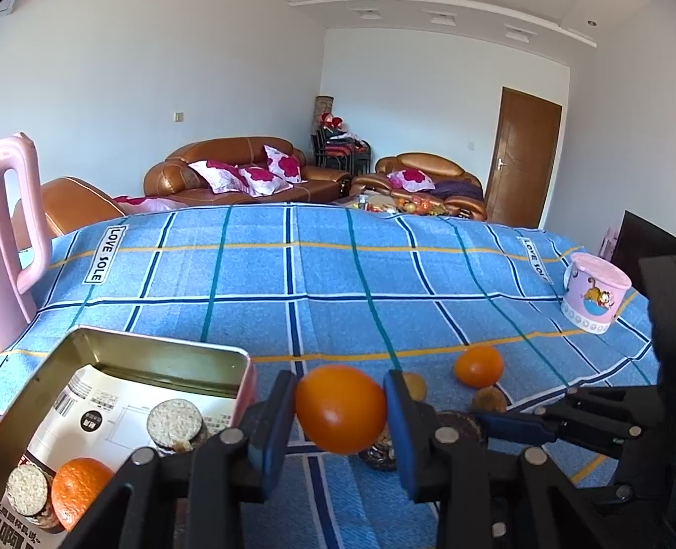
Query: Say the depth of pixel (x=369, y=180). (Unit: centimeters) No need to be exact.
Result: ~331 cm
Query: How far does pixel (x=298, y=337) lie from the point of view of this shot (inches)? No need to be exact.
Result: ~10 in
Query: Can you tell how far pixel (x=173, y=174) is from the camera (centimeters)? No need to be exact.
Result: ~199 cm
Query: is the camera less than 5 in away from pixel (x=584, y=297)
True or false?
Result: false
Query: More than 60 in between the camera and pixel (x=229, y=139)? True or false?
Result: true
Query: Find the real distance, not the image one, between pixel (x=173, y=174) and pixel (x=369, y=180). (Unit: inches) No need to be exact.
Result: ~83 in
